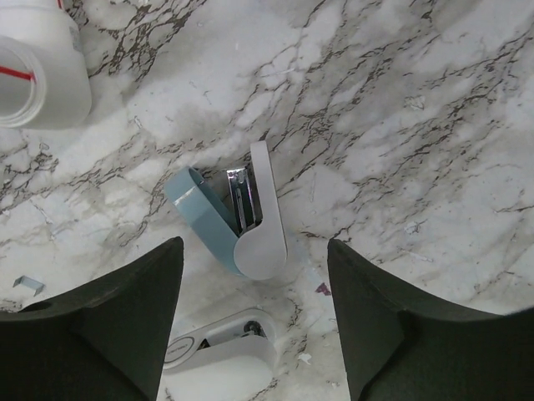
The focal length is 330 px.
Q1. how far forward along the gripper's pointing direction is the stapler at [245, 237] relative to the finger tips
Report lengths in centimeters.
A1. about 0.8 cm

